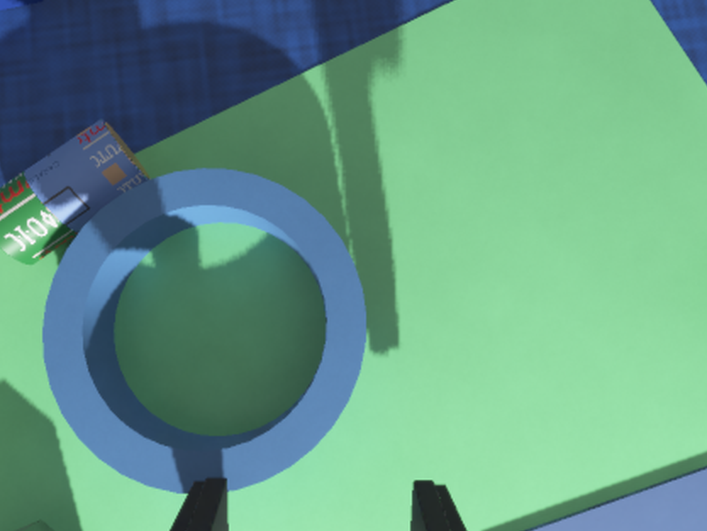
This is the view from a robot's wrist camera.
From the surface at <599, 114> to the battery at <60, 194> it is 20 cm.
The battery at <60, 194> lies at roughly 16 cm from the camera.
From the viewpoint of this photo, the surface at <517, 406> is 18 cm away.
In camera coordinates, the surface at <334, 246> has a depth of 16 cm.
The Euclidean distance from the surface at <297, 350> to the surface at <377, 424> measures 4 cm.
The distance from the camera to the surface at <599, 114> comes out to 20 cm.
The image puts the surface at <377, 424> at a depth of 18 cm.
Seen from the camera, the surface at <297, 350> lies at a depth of 18 cm.
